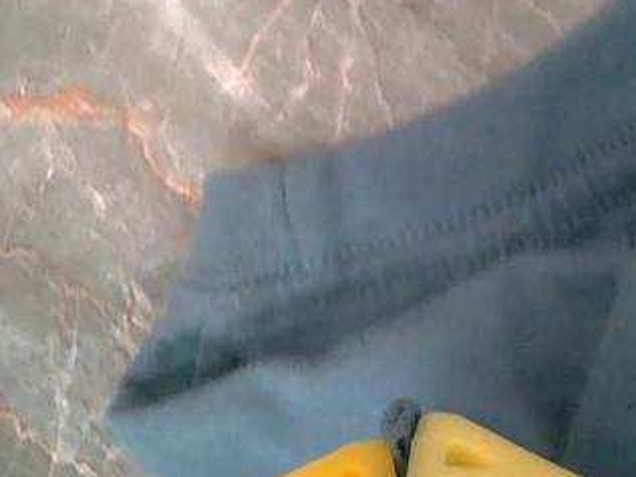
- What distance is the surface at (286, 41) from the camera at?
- The camera is 5.4 in from the surface at (286, 41).
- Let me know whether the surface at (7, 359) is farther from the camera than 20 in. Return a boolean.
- False
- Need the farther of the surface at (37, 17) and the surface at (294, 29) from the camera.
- It's the surface at (37, 17).
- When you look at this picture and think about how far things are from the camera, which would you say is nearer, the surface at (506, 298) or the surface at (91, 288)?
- Should be the surface at (506, 298).
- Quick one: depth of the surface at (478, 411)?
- Maybe 4.9 in.
